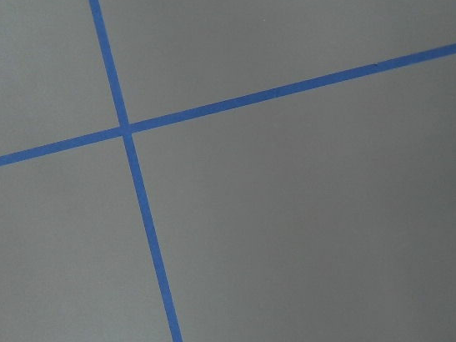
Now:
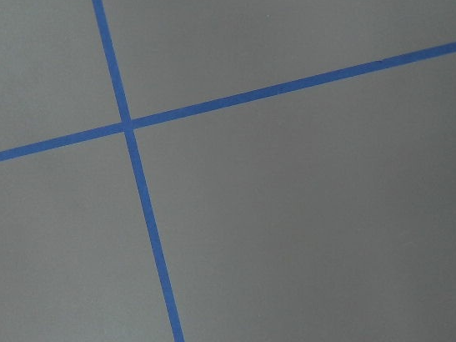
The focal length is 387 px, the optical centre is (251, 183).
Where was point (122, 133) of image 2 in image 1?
[121, 138]
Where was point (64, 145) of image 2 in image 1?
[63, 150]
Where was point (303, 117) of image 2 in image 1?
[299, 120]
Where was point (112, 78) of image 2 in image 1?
[111, 83]
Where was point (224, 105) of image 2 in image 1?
[222, 109]
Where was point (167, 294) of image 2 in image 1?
[166, 297]
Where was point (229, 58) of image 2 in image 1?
[226, 63]
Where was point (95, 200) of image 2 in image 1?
[94, 204]
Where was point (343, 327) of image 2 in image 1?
[341, 329]
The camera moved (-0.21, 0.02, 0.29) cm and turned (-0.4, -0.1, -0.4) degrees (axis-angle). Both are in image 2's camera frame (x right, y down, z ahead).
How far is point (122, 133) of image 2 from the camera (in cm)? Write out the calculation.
Same point in image 1: (121, 138)
Lens distortion: small
Corrected for the turn = (121, 138) rotated by (0.4, 0.1, 0.4) degrees = (122, 134)
Parallax in y = 134 - 133 = 1 px, too small to triangulate
Estimated depth ≈ 40.1 cm
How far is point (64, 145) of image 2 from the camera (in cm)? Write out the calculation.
Same point in image 1: (63, 150)
Lens distortion: small
Corrected for the turn = (63, 150) rotated by (0.4, 0.1, 0.4) degrees = (64, 146)
Parallax in y = 146 - 145 = 1 px, too small to triangulate
Estimated depth ≈ 40.2 cm
